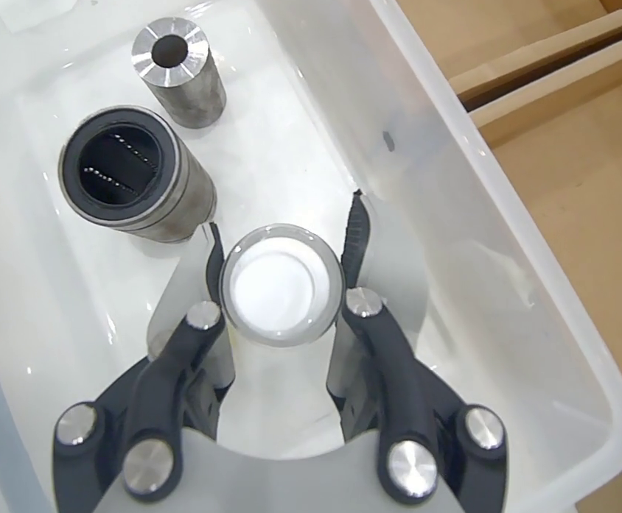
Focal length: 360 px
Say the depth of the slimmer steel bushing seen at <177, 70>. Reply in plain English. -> The camera is 15.7 cm from the slimmer steel bushing seen at <177, 70>.
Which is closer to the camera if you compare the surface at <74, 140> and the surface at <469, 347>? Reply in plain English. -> The surface at <74, 140> is closer.
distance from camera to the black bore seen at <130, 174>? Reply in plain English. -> It's roughly 17.7 cm from the lens.
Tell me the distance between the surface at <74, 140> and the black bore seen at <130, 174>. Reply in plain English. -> It comes to 4.1 cm.
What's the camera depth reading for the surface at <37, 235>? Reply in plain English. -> 19.6 cm or so.
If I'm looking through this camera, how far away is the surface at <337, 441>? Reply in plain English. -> The camera is 20.3 cm from the surface at <337, 441>.
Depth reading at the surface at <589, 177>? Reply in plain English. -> It's 21.1 cm away.
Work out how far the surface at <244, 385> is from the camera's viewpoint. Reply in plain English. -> Somewhere near 20.1 cm.
